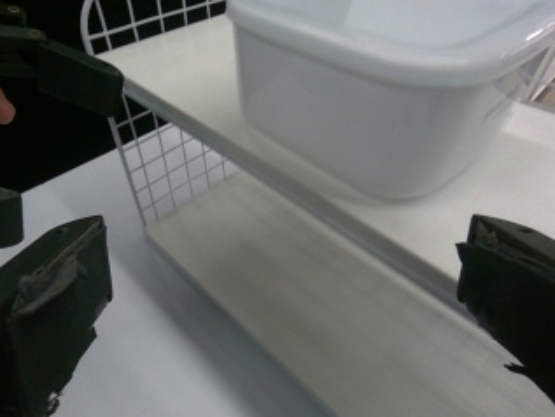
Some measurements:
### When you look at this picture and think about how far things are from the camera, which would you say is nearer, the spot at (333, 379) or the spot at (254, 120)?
The spot at (254, 120).

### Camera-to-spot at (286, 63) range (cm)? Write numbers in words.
Sixteen centimetres.

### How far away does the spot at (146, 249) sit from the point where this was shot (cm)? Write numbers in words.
Forty centimetres.

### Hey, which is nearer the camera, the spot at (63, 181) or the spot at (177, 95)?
The spot at (177, 95).

